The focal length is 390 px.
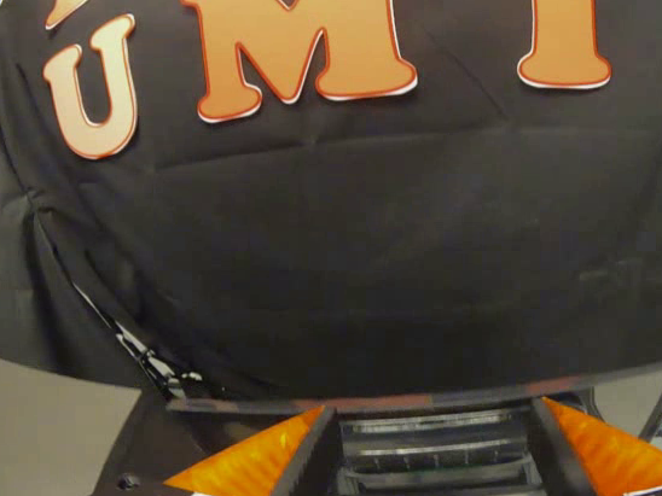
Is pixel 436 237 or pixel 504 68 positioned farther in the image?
pixel 436 237

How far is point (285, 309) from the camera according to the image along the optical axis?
2.855 feet

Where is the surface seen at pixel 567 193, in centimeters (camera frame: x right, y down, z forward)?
(44.2, -12.2, 63.5)

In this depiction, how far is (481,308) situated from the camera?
2.588 ft

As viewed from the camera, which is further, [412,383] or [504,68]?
[412,383]

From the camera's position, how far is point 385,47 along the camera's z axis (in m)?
0.552

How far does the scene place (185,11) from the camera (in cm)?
54.2

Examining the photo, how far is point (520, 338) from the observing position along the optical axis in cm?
81.7

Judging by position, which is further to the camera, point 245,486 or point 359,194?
point 359,194

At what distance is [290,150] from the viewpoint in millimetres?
673

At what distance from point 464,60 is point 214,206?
556 mm

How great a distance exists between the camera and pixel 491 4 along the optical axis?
1.600ft

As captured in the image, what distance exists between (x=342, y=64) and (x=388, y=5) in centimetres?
14.0

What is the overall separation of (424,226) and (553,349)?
51.2 cm

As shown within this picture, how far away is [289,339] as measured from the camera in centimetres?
92.3

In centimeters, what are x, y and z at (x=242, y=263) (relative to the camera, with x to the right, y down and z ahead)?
(-19.2, 3.8, 82.0)

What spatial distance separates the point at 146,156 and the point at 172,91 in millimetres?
164
